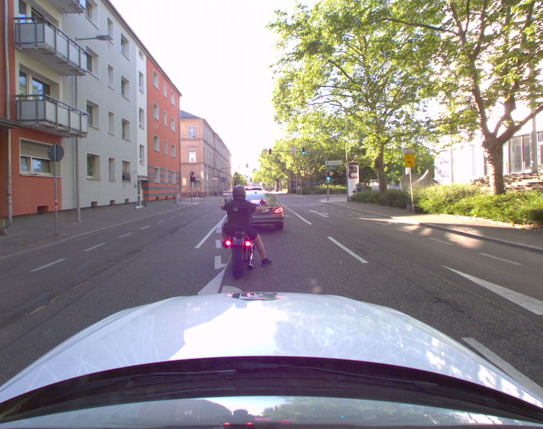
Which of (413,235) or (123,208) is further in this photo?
(123,208)

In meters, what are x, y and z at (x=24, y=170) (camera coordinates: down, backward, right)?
(-1.63, -9.92, -9.51)

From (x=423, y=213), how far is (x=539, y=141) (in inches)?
634

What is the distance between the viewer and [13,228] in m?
9.46

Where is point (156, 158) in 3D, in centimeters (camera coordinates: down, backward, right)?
(-481, -2317, -1000)

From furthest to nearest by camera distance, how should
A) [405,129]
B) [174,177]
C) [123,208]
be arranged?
[174,177], [405,129], [123,208]

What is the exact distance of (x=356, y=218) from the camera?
14.2 meters

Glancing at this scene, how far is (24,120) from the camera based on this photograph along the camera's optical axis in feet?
29.7

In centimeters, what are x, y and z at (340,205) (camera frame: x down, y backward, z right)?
(-76, -2311, 550)

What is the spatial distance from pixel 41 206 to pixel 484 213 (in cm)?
1738

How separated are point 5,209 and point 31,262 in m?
4.56

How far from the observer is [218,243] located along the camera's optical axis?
7796 mm

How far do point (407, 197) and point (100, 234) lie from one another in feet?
51.2

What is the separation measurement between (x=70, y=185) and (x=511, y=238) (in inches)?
645

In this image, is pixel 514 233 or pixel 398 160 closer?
pixel 514 233

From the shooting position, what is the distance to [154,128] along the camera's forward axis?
22.4m

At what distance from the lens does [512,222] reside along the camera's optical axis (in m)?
10.3

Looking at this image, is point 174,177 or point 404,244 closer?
point 404,244

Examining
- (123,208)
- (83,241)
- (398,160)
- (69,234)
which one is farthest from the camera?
(398,160)

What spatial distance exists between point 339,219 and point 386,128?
33.8 ft

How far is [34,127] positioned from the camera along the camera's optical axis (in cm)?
950

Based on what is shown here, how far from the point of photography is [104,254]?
6776 millimetres

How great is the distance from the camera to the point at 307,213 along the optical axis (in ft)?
53.9
